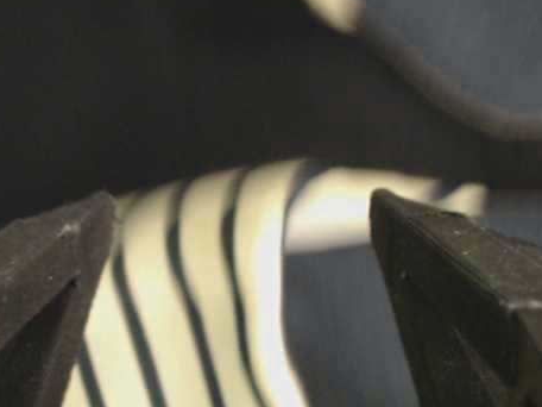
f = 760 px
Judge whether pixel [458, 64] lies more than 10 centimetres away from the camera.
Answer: yes
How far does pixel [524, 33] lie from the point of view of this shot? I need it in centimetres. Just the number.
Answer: 21
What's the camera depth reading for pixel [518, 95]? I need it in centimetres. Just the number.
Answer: 21
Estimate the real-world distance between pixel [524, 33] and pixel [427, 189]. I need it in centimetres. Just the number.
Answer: 5
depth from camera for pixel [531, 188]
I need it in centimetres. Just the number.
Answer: 21
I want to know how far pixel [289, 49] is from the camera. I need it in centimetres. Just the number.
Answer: 22
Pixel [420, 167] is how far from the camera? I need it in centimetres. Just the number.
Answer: 21
